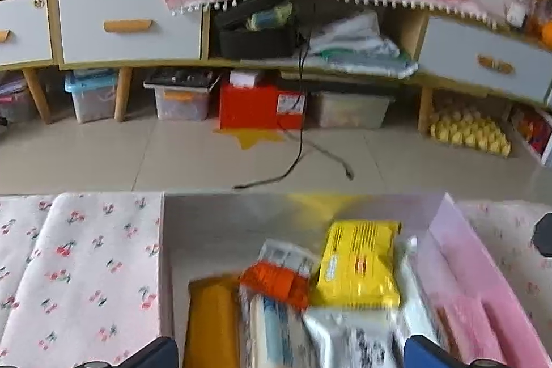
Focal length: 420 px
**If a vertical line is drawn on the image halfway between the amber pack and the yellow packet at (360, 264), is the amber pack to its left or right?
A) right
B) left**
B) left

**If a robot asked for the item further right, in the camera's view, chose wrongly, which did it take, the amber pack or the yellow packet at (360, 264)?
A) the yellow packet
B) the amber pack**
B) the amber pack

